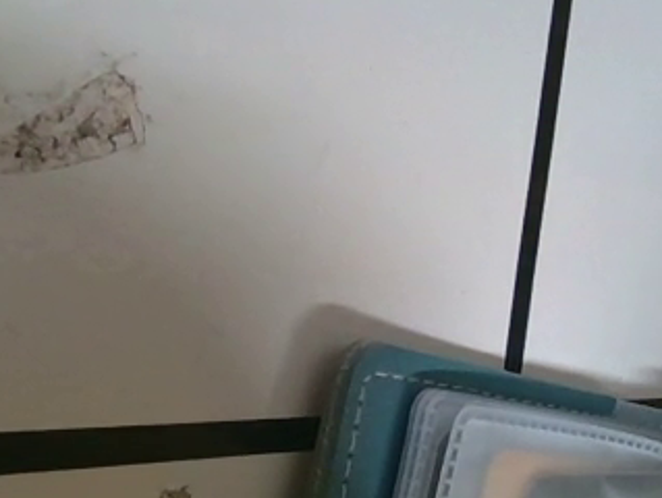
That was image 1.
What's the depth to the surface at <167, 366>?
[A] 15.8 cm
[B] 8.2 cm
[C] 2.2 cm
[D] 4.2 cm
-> B
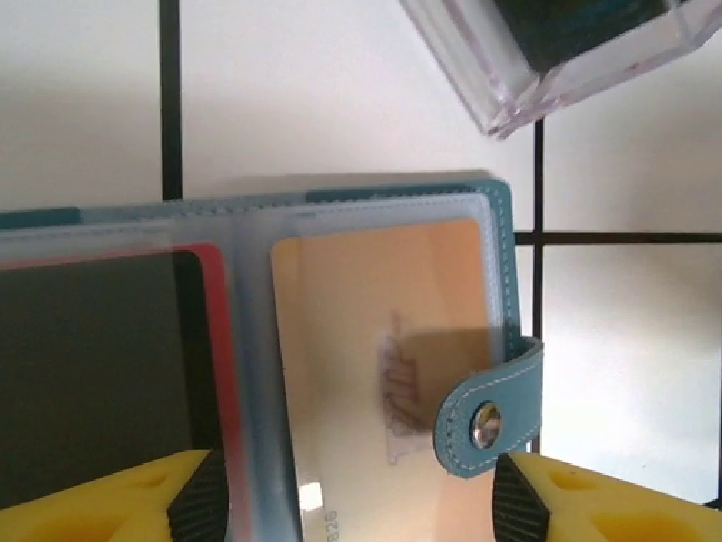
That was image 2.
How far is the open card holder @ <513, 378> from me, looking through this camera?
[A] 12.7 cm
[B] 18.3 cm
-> A
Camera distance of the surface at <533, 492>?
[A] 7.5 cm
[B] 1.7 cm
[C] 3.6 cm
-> A
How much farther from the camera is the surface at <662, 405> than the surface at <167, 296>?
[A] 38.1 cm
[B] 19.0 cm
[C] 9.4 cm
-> C
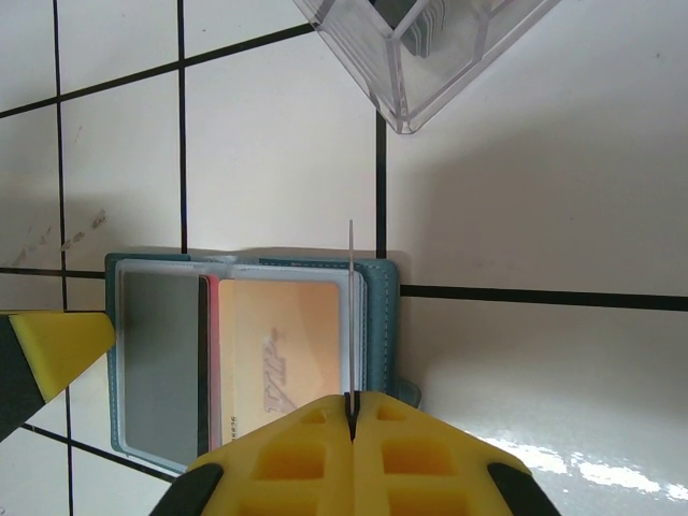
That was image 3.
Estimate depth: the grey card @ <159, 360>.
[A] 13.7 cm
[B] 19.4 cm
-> B
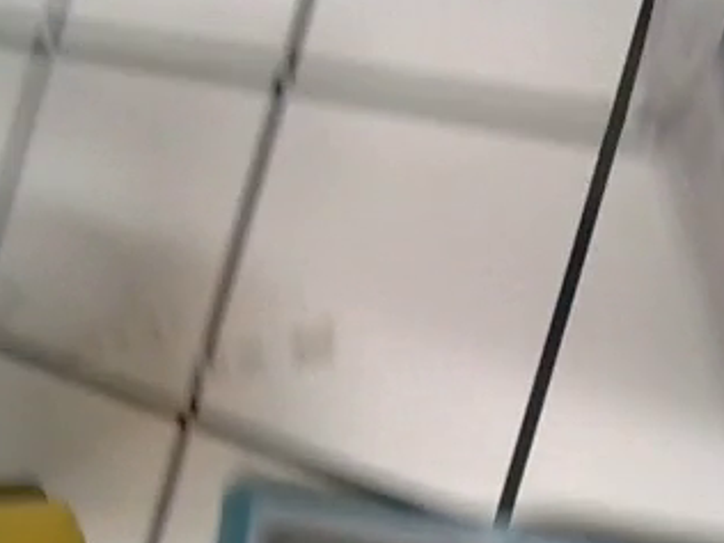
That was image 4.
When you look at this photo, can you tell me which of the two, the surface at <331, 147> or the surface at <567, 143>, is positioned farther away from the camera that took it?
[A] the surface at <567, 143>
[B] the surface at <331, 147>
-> B
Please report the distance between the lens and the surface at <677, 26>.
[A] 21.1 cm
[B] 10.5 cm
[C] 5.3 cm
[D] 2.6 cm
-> A
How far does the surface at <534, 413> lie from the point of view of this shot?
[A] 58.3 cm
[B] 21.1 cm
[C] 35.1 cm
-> B
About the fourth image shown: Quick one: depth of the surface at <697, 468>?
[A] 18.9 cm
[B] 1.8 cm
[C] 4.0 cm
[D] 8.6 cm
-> A
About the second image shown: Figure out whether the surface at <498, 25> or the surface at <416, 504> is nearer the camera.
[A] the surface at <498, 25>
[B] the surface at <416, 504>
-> B
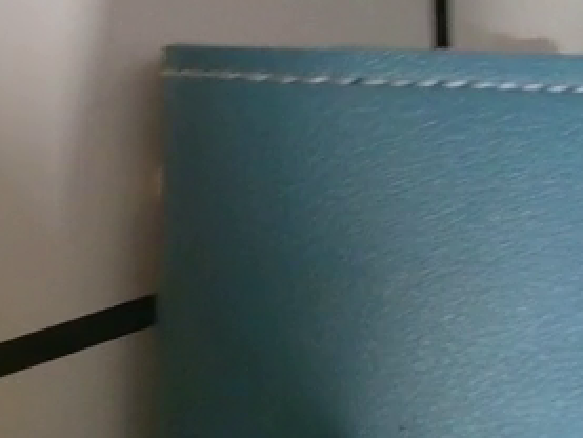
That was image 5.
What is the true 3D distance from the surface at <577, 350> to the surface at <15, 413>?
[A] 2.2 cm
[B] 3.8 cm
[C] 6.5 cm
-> C
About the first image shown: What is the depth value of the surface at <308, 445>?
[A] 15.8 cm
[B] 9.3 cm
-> B
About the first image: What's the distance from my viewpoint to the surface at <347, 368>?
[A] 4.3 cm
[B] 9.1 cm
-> B
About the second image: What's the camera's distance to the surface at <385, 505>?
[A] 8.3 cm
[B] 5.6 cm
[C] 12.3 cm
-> C
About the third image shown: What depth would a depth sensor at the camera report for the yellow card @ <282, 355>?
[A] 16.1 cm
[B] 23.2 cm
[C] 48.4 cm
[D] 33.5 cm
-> A
